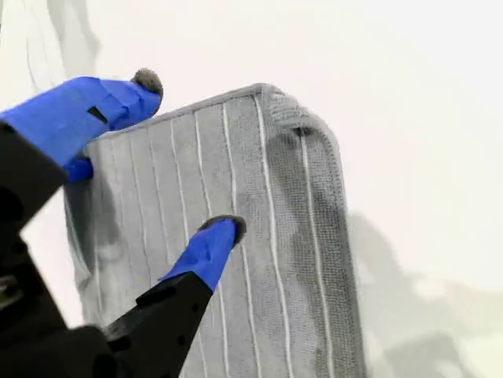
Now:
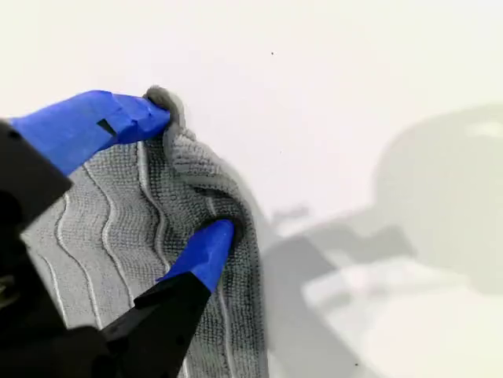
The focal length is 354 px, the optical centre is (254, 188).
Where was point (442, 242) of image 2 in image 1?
out of view
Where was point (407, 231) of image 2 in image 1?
out of view
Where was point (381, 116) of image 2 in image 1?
out of view
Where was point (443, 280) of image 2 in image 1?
out of view
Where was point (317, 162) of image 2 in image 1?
out of view
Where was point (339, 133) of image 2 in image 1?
out of view
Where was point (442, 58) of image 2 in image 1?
out of view
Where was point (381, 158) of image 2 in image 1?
out of view
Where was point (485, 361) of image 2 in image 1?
out of view
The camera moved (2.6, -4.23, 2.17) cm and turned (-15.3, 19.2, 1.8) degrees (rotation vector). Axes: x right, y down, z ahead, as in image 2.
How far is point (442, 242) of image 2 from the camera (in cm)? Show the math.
Match in image 1: out of view, so can't triangulate
Estimated depth ~ 11.6 cm
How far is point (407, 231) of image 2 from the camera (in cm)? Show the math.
Match in image 1: out of view, so can't triangulate
Estimated depth ~ 11.9 cm
